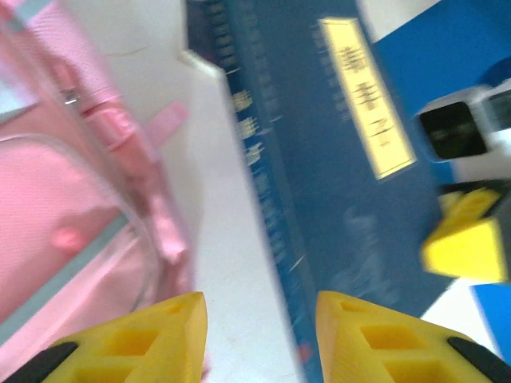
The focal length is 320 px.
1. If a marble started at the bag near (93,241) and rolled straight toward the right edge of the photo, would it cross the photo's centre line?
yes
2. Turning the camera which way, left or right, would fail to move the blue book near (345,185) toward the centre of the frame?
left
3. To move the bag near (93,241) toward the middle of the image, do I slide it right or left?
right
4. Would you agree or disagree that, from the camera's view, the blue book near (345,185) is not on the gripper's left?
agree
